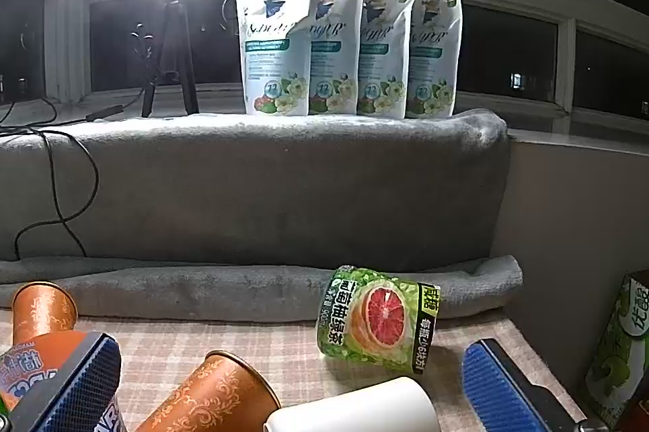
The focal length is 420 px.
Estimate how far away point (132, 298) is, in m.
0.414
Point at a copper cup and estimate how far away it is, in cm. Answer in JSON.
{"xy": [212, 417], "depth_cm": 23.5}
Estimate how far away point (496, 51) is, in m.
1.128
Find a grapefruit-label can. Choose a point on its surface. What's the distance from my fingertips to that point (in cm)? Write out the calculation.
Where the fingertips would meet: at (291, 336), depth ≈ 12.9 cm
Grapefruit-label can: at (377, 317), depth ≈ 32.0 cm
Forward = object depth - fingertip depth = 32.0 - 12.9 = 19.1 cm
Right of the fingertips ≈ 7.1 cm
Down from the fingertips ≈ 4.0 cm
Distance = √(forward² + right² + down²) = √(19.1² + 7.1² + 4.0²) = 20.8 cm
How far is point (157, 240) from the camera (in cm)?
44.4
